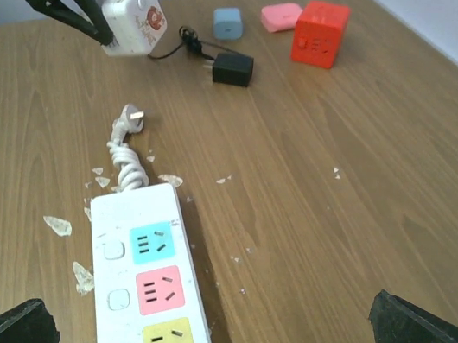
Input: Cropping away the upper part of the picture bit by bit, which of the black adapter or the socket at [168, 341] is the last to remain?
Output: the socket
Input: If the black adapter and the socket were towed in a line straight toward the camera, would the socket be in front?
Output: yes
